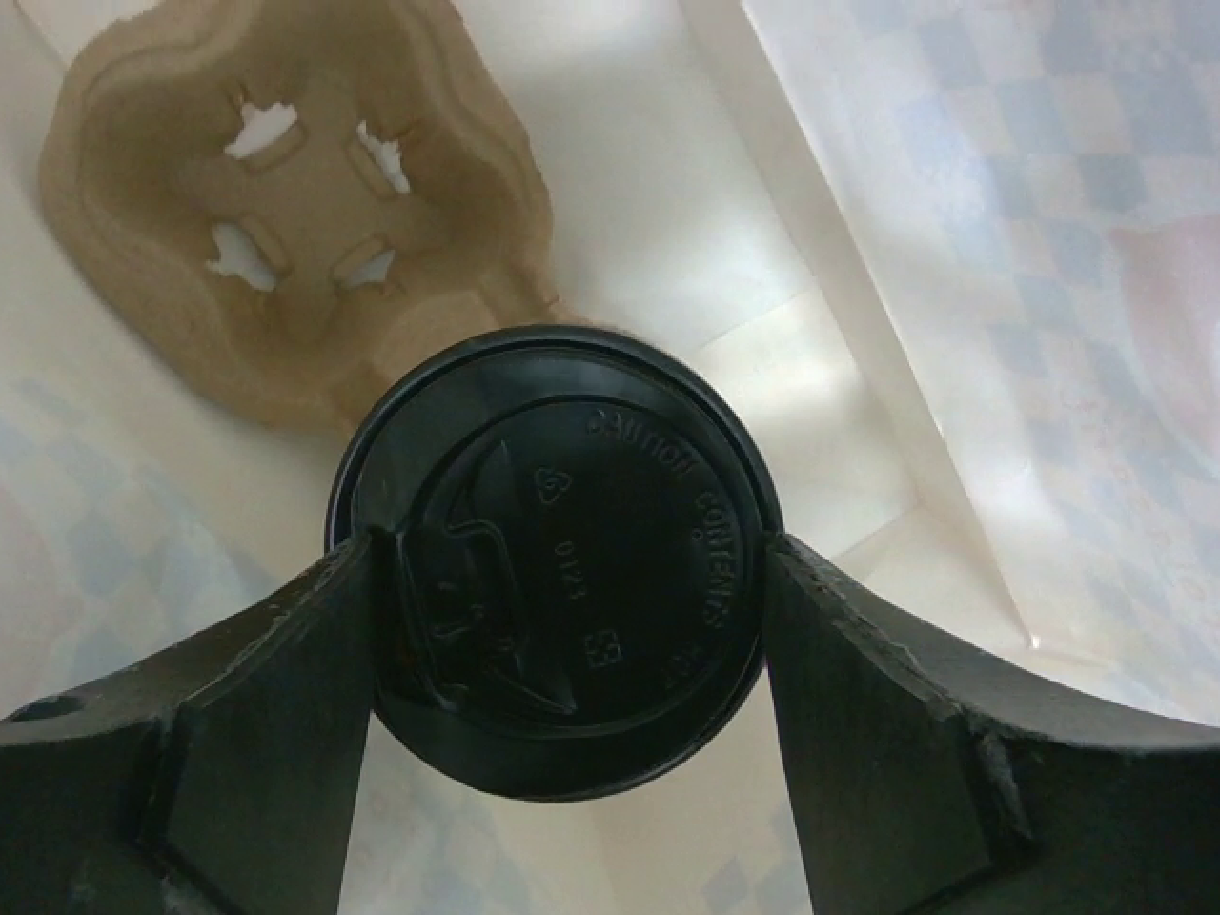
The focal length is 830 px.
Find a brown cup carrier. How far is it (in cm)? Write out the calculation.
Position in the image: (296, 351)
Edges: (104, 295), (497, 88)
Apparent size = √((497 - 104)² + (295 - 88)²) = 444 px
Physical size ≈ 12.2 cm
Depth = focal length × physical size / apparent size = 830 × 12.2 / 444 = 22.8 cm
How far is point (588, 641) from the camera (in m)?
0.14
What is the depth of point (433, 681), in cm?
14.3
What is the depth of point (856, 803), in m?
0.10
